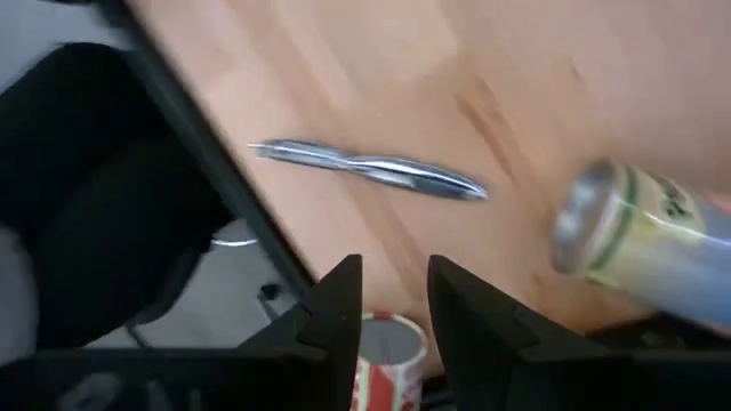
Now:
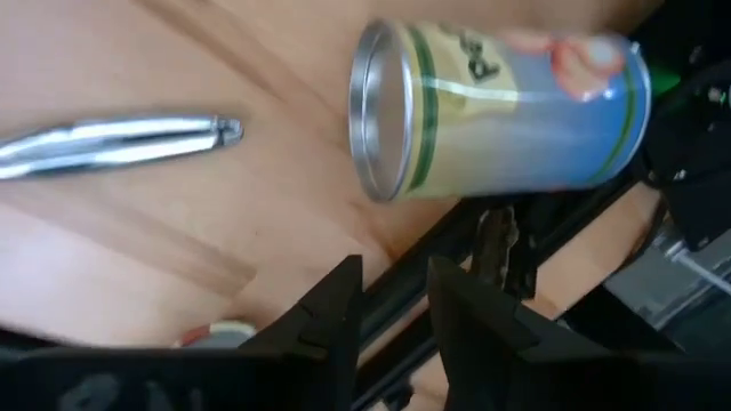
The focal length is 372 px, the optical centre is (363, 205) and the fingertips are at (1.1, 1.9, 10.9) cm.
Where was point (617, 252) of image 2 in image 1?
out of view
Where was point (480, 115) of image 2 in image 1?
[665, 239]
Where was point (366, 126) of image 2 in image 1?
[572, 223]
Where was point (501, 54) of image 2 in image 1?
[698, 206]
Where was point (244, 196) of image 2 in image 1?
[463, 237]
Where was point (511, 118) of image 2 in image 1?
[692, 250]
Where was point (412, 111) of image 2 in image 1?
[611, 221]
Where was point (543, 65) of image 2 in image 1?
out of view
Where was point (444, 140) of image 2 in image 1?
[629, 247]
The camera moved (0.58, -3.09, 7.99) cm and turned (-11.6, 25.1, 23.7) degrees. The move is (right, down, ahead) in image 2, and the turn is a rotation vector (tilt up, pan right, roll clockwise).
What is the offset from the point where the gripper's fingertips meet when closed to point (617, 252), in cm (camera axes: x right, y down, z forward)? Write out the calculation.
Match in image 1: out of view, so can't triangulate
Depth by eye ≈ 26.5 cm
Right of the camera ≈ 18.3 cm
Down from the camera ≈ 3.4 cm
From the fingertips = (right, down, depth) − fingertips = (18.3, 3.4, 26.5) − (1.1, 1.9, 10.9) = (17.2, 1.5, 15.6) cm
Between the fingers? no
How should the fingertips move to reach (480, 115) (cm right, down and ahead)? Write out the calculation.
Match in image 1: (665, 239)
Lens distortion: small, but there's too little parallax to triangulate reliably
Depth by eye ≈ 11.0 cm
Right of the camera = (x − centre x) × depth ÷ focal length = (480 − 363) × 11.0 ÷ 372 = 3.5 cm
Down from the camera = (y − centre y) × depth ÷ focal length = (115 − 205) × 11.0 ÷ 372 = -2.7 cm
From the fingertips = (right, down, depth) − fingertips = (3.5, -2.7, 11.0) − (1.1, 1.9, 10.9) = (2.4, -4.6, 0.1) cm
Between the fingers? no
